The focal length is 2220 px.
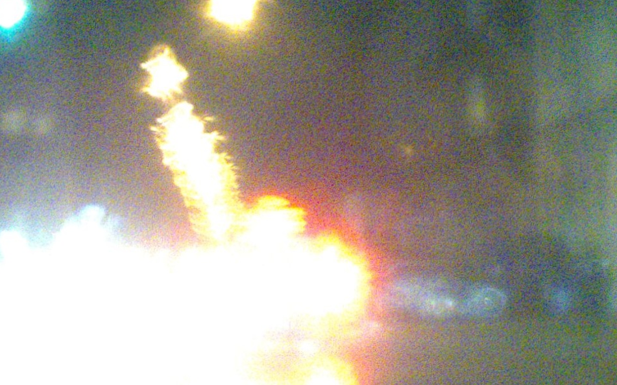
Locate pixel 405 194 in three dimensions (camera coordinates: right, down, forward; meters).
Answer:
(2.19, 0.04, 50.02)

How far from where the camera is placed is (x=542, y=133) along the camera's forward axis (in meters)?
64.9

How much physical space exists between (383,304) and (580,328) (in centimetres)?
1049

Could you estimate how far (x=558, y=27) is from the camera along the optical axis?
6352 centimetres

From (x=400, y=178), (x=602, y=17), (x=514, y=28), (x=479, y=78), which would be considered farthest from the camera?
(x=479, y=78)

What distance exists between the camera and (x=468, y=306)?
51.9m

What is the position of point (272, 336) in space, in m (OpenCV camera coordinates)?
(-0.53, 2.10, 32.60)

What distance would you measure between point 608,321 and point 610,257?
5.62 m

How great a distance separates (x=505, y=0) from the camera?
75.9 m

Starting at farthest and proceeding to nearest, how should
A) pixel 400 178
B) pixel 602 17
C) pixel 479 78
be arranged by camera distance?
1. pixel 479 78
2. pixel 602 17
3. pixel 400 178

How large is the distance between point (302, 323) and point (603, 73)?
1975cm

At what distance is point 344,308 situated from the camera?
108 feet

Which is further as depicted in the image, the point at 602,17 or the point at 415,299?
the point at 602,17

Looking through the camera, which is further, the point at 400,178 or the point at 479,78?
the point at 479,78

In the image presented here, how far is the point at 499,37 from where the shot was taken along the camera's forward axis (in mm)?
75646

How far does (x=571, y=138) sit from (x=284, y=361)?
24.7 meters

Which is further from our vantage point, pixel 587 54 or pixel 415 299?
pixel 587 54

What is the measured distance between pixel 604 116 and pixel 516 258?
347 inches

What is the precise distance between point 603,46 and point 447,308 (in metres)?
8.12

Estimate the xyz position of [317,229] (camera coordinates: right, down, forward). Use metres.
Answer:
(0.13, 0.55, 32.97)

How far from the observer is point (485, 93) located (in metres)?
76.0

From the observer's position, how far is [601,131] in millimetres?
53585

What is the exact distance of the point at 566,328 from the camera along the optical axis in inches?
1573
